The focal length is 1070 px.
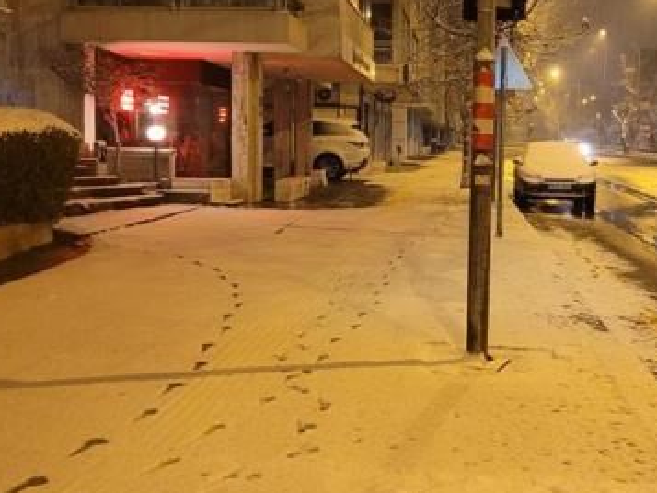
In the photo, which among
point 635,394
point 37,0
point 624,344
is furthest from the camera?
point 37,0

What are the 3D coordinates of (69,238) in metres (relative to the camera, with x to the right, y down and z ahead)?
(-3.12, -0.10, 13.23)

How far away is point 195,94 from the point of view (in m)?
24.8

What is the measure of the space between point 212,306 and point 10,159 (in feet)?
9.43

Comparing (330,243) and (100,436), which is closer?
(100,436)

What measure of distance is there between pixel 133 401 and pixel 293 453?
4.25 feet

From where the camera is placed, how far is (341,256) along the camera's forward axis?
12.7 m

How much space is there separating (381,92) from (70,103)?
27350 millimetres

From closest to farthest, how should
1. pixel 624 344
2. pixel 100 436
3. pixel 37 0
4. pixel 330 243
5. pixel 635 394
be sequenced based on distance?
pixel 100 436 → pixel 635 394 → pixel 624 344 → pixel 330 243 → pixel 37 0

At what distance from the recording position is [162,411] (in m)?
5.84

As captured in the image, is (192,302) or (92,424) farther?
(192,302)

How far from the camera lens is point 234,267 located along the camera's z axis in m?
11.5

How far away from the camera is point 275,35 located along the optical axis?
780 inches

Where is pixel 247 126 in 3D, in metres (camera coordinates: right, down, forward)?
(-1.60, -2.40, 21.40)

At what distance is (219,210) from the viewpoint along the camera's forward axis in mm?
19294

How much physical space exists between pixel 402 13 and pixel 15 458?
144 feet

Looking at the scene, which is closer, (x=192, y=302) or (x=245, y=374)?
(x=245, y=374)

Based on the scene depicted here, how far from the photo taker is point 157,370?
22.1ft

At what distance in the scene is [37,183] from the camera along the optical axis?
1139cm

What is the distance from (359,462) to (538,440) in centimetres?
99

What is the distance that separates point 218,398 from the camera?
6095 mm

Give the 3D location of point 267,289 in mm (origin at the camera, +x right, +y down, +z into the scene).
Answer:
(-555, 399, 9982)

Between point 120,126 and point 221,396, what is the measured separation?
1763 cm
